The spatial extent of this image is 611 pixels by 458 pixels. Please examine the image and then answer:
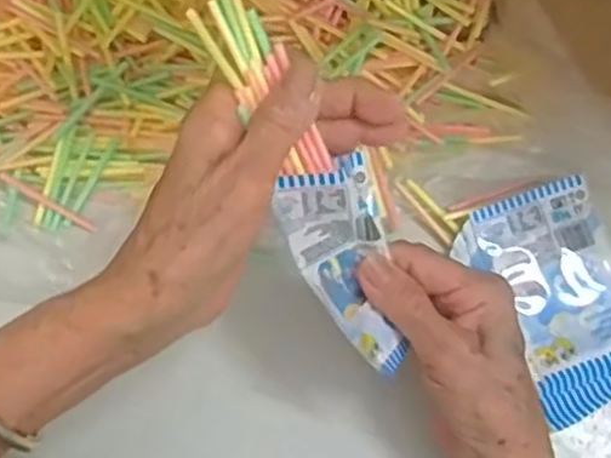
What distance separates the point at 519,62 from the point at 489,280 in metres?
0.16

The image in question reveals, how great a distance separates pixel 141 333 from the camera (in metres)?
0.32

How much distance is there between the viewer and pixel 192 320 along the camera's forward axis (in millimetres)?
334

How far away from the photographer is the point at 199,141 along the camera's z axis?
0.32 meters

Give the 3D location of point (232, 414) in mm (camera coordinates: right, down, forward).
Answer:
(-40, 101, 436)

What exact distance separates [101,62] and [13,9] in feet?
0.19

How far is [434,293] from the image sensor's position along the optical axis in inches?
14.40

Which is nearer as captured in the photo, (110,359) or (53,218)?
(110,359)

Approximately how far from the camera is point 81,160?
0.47m

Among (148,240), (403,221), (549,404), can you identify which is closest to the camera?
(148,240)

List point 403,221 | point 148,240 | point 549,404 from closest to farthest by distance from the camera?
point 148,240 < point 549,404 < point 403,221

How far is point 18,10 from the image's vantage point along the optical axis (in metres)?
0.47

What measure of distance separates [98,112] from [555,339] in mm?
294

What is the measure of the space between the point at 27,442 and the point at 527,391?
0.22m

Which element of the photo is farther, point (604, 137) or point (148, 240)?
point (604, 137)

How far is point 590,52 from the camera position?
39.4 centimetres

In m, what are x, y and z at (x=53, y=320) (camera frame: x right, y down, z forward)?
(-0.099, 0.036, 0.317)

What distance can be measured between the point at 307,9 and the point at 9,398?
27.9cm

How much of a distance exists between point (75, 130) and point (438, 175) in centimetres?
21.6

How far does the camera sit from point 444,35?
47.3 centimetres

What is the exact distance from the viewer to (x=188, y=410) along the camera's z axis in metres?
0.44

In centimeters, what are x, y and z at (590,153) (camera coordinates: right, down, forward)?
(16.0, -4.2, 43.6)

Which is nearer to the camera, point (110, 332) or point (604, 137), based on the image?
point (110, 332)
